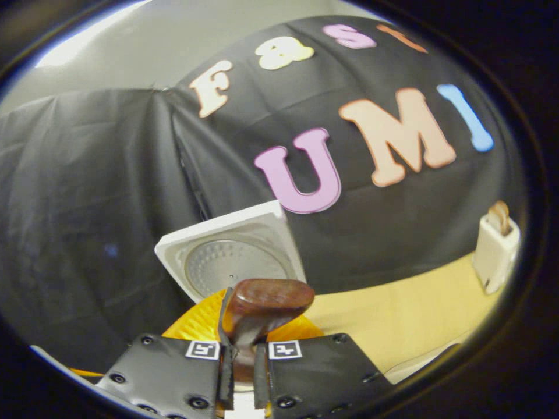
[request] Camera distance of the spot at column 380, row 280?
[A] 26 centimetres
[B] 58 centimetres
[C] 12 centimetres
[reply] [B]
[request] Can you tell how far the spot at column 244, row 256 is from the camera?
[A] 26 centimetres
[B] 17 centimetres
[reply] [A]
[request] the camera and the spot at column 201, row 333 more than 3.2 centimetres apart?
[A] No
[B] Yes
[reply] [B]
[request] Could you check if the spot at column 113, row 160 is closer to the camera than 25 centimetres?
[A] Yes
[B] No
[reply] [B]
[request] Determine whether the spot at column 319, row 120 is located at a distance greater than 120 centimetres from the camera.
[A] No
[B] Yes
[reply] [A]
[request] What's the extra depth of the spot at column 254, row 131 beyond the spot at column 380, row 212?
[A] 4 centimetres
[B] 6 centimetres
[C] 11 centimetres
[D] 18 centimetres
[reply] [C]
